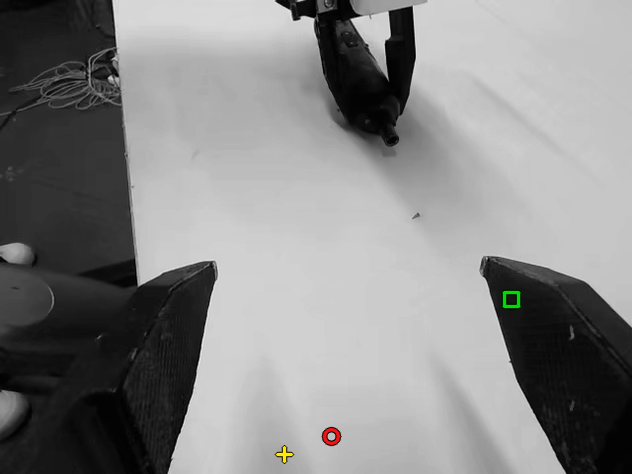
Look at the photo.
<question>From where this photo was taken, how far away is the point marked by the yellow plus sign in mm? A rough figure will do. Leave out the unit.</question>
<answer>158</answer>
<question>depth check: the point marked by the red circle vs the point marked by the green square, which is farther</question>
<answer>point marked by the red circle</answer>
